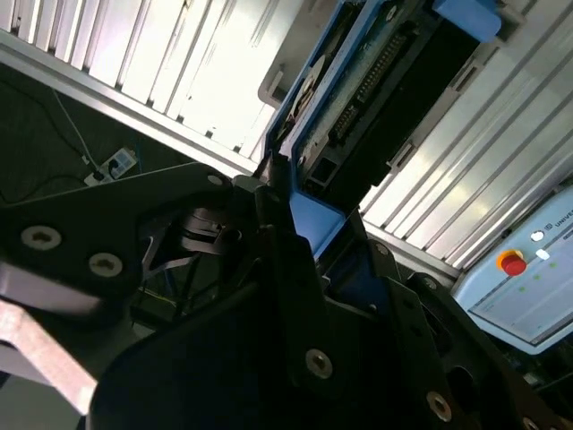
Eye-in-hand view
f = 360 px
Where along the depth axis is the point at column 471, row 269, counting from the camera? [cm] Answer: 53.4 centimeters
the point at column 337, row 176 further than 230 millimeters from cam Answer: No
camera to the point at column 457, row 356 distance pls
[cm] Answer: 9.8 centimeters
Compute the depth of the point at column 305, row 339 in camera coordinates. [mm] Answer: 67 millimeters
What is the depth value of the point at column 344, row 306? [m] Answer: 0.092 meters
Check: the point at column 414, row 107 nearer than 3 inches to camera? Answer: No
